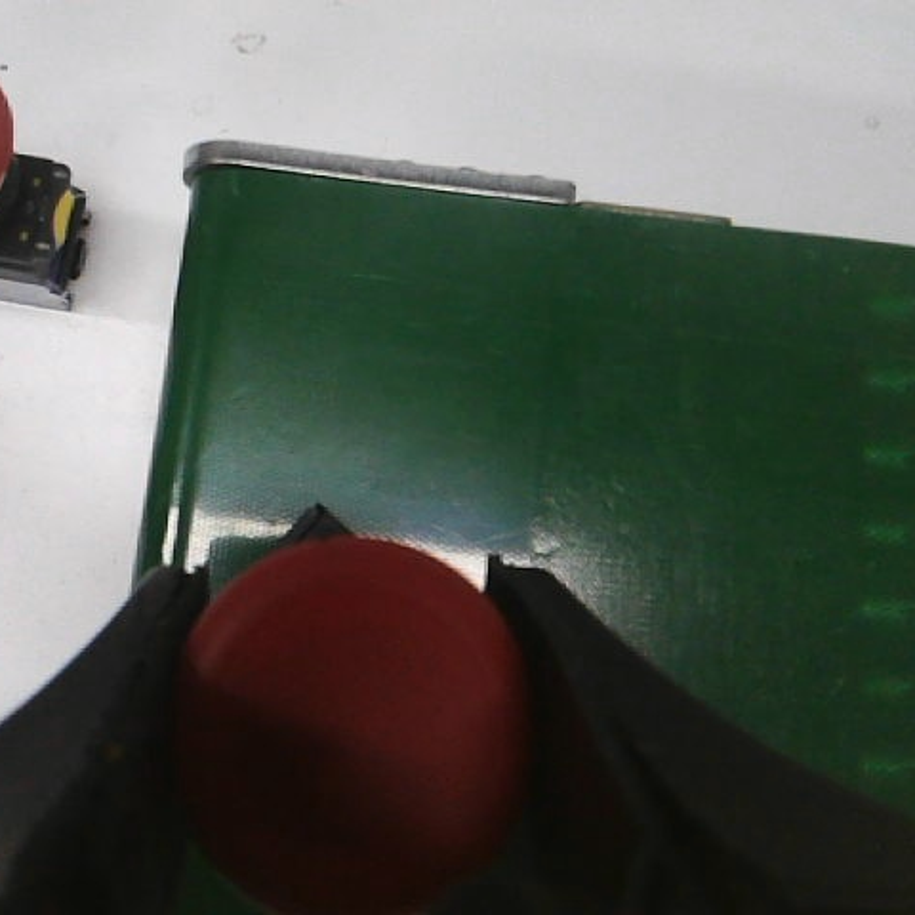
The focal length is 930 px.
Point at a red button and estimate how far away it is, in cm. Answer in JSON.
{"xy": [357, 715], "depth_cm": 9.7}
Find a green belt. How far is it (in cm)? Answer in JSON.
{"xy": [588, 422], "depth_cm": 18.6}
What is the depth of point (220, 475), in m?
0.183
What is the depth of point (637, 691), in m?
0.090
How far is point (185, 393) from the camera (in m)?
0.186
